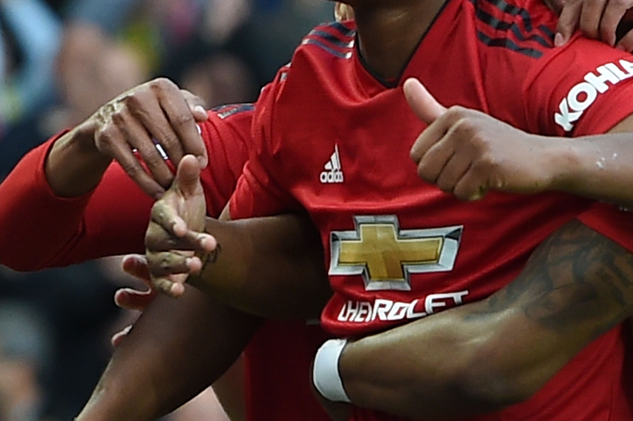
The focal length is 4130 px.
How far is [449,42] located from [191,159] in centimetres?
43

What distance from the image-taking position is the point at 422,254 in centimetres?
606

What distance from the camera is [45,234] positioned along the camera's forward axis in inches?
278

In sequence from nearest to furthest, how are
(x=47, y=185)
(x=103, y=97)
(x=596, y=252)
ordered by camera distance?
(x=596, y=252) → (x=47, y=185) → (x=103, y=97)

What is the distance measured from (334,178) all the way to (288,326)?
82 cm

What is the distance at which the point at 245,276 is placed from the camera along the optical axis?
657cm

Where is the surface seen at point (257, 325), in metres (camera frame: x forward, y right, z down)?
(7.16, -0.10, 0.20)

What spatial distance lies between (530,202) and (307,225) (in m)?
0.83

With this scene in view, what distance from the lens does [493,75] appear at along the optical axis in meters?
6.04

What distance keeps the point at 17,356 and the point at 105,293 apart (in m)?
0.39

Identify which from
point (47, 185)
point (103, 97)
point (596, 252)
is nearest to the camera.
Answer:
point (596, 252)

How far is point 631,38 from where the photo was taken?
6.13m

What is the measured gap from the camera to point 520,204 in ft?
19.7

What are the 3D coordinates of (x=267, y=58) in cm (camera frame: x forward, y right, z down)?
(1448, -17, -53)

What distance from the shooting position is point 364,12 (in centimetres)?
650

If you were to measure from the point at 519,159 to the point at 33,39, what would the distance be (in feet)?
32.8

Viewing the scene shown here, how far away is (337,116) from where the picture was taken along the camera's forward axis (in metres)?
6.37

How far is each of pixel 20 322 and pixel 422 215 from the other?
25.3 ft

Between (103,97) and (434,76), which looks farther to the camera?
(103,97)

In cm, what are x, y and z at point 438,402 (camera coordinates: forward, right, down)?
(586, 17, 27)

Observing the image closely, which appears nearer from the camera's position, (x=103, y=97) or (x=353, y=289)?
(x=353, y=289)

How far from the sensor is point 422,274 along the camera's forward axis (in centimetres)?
607

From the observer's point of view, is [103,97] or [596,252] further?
[103,97]
